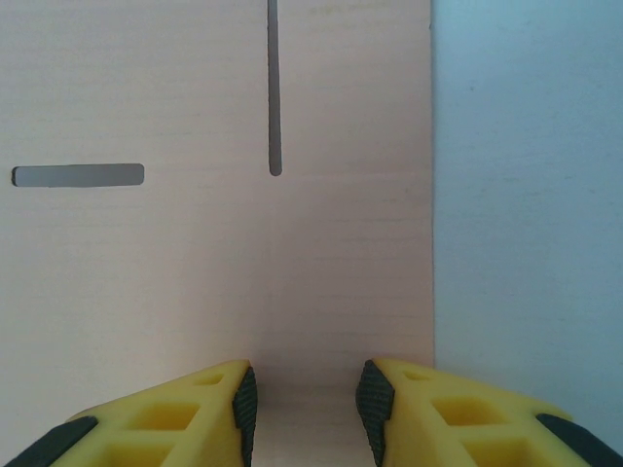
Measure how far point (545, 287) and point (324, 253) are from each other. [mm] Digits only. 48
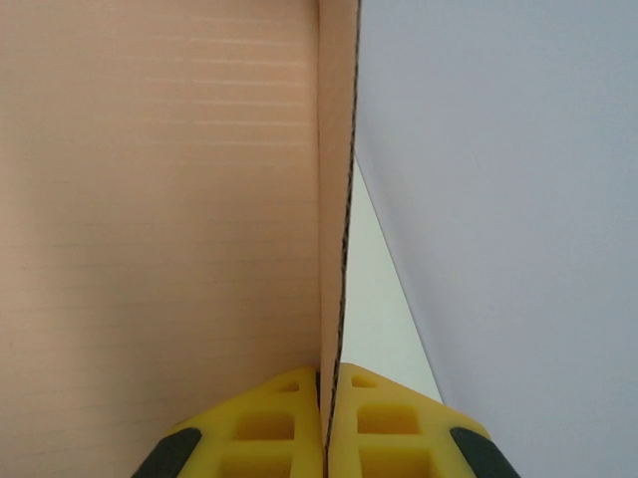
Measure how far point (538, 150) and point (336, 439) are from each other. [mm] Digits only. 405
